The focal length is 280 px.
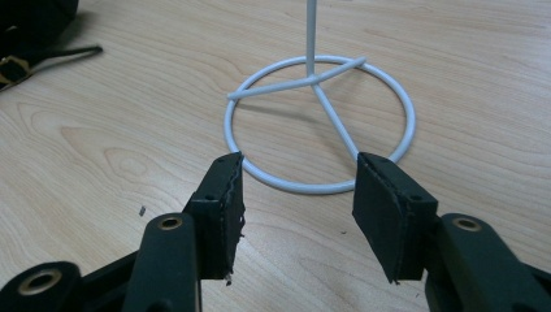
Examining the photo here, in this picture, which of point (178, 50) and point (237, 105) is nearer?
point (237, 105)

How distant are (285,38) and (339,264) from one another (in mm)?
216

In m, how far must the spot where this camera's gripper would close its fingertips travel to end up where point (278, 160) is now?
0.076

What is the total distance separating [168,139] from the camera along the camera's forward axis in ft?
0.689

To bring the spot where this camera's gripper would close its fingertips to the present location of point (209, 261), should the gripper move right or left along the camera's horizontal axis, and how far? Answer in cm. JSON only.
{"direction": "left", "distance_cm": 2.6}

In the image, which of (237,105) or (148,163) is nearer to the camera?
(148,163)

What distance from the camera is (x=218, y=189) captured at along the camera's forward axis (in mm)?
77

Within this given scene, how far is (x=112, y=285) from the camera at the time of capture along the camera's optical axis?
0.062 meters

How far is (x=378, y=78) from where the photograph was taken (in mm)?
226

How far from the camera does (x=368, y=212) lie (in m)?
0.090

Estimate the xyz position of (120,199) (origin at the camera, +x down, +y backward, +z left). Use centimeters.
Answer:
(2.8, -18.2, 10.0)

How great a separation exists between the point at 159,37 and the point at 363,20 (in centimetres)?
21.5

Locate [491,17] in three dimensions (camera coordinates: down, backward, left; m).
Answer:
(-0.128, -0.260, -0.201)

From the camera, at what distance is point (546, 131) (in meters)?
0.179

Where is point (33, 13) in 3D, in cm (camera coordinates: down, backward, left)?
(-14.2, -28.0, 24.1)

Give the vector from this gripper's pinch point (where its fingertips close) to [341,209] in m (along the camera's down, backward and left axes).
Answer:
(0.025, -0.049, -0.029)

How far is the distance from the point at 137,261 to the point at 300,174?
0.131 m

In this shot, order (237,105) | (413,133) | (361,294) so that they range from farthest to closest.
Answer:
(237,105) > (413,133) > (361,294)

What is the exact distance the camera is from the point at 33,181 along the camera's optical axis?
0.199 metres

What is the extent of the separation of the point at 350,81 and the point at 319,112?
4.3 centimetres

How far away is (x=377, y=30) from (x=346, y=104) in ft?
0.353

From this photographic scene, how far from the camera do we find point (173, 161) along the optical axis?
7.73 inches

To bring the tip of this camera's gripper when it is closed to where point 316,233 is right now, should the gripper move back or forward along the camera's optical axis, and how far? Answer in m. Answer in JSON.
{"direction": "forward", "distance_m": 0.043}

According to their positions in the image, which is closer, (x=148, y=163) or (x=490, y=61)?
(x=148, y=163)

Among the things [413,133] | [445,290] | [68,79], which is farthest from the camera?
[68,79]

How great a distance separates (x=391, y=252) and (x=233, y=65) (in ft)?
0.730

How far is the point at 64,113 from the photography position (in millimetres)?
242
